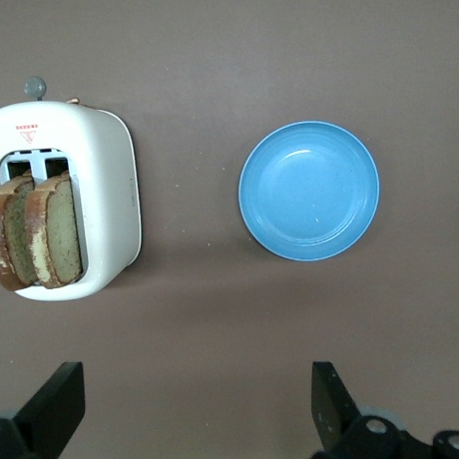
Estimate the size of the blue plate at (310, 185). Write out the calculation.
Actual span ≈ 19.8 cm
Opposite edges: (238, 191), (378, 191)
Span in pixels = 378 - 238 = 140 px
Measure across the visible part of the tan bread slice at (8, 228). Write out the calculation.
Actual span ≈ 10.7 cm
Opposite edges: (7, 181), (10, 289)
Span in pixels = √((10 - 7)² + (289 - 181)²) = 108 px
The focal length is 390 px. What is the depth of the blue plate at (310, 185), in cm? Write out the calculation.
Depth = focal length · actual span / span in pixels = 390 · 19.8 / 140 = 55.2 cm
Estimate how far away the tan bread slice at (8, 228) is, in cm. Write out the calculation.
Depth = focal length · actual span / span in pixels = 390 · 10.7 / 108 = 38.6 cm
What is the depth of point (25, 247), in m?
0.39
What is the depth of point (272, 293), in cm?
60.0
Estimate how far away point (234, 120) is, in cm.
55.5
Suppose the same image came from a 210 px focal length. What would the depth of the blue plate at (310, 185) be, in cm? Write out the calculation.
Depth = focal length · actual span / span in pixels = 210 · 19.8 / 140 = 29.7 cm
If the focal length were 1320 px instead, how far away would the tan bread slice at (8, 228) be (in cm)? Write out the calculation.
Depth = focal length · actual span / span in pixels = 1320 · 10.7 / 108 = 130.8 cm
